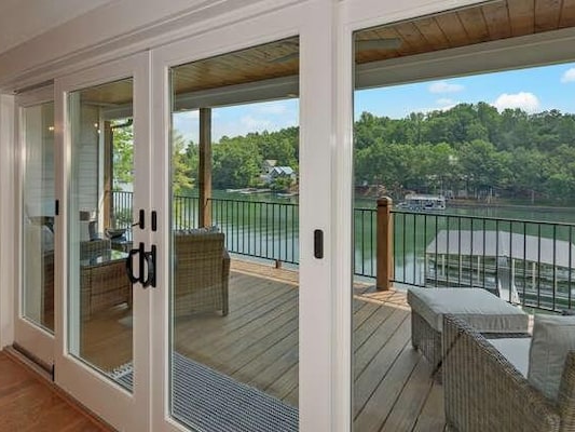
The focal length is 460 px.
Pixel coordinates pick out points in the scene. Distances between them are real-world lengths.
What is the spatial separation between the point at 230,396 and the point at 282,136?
129cm

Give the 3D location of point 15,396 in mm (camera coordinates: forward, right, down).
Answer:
(2938, -1713, 1139)

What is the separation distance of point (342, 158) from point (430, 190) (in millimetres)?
329

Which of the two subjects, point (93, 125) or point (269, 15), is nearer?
point (269, 15)

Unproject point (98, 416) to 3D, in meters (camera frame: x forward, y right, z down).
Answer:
(2.66, -1.08, 1.15)

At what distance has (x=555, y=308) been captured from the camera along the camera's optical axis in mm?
1457

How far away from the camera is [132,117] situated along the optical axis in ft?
8.07

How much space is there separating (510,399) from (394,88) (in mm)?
1120

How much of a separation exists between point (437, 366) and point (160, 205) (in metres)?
1.46

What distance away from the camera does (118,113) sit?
262cm

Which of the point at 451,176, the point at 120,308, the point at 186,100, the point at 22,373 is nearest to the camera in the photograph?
the point at 451,176

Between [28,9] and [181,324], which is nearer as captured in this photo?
[181,324]

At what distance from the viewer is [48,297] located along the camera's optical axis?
11.1 ft

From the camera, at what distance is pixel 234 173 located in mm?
2111

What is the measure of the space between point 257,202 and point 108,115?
1249 mm

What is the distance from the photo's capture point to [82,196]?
9.72 feet

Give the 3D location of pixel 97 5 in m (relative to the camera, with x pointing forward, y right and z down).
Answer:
(2.43, -1.00, -1.10)

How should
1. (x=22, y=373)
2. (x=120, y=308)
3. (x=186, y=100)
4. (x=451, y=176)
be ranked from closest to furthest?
(x=451, y=176) < (x=186, y=100) < (x=120, y=308) < (x=22, y=373)

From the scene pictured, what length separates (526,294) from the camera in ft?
4.94

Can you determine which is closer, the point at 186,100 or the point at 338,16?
the point at 338,16

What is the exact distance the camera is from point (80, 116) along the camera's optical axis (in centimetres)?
290

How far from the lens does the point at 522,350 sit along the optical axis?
60.4 inches

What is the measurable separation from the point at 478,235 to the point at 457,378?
0.58m
